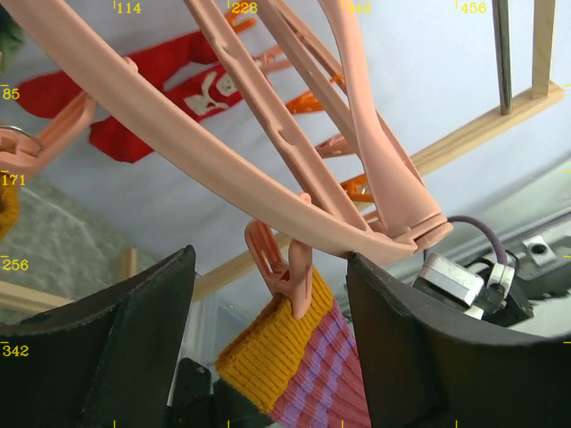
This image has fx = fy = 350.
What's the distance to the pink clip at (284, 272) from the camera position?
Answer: approximately 167 mm
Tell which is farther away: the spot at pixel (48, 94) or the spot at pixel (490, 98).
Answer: the spot at pixel (490, 98)
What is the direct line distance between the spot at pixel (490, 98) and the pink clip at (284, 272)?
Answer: approximately 590 mm
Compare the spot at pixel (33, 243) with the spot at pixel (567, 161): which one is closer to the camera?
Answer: the spot at pixel (33, 243)
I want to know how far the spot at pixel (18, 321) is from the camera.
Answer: approximately 392 mm
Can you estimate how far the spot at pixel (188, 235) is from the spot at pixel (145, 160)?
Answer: approximately 170 mm
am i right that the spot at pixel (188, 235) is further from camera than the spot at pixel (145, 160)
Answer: yes
